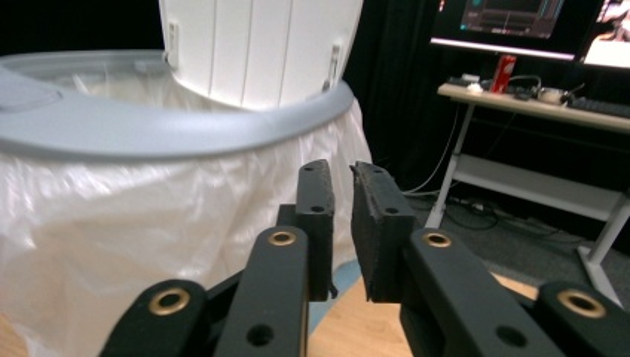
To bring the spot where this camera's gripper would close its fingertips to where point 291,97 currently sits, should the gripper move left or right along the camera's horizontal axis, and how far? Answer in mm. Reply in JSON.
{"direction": "left", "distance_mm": 25}

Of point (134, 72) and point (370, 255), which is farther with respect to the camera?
point (134, 72)

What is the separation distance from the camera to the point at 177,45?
0.266m

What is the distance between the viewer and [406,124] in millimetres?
1950

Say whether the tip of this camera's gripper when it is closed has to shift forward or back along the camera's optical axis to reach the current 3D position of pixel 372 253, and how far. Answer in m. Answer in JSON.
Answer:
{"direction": "back", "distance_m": 0.031}

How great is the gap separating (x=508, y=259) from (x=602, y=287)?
1.127 feet

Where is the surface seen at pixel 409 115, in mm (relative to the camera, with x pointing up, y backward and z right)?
(375, -1921, 565)

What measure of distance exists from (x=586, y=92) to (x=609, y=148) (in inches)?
10.19

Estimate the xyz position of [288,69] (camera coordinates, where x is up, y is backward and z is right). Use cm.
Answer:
(7.8, -23.1, -1.8)

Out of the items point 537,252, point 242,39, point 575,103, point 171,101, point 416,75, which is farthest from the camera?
point 416,75

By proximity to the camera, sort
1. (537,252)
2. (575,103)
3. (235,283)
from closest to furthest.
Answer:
(235,283), (575,103), (537,252)

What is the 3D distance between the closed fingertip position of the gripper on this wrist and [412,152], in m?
1.946

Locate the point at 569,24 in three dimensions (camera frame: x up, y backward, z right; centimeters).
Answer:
(62.9, -131.3, 104.5)

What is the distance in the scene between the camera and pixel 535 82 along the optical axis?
1470mm

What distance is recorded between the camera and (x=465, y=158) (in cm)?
166.1

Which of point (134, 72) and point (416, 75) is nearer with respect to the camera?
point (134, 72)

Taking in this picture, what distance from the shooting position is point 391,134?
203.9 cm

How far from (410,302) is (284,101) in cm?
19.0

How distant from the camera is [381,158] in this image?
212.7cm

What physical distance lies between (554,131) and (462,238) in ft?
2.113

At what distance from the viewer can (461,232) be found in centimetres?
166.6

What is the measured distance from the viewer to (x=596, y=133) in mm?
1381

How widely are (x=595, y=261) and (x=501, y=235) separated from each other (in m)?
0.382

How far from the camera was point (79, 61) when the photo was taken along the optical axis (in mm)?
221

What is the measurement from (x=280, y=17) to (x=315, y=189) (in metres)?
0.177

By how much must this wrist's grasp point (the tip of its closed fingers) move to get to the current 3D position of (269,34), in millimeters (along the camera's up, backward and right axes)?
(109, -118, -41)
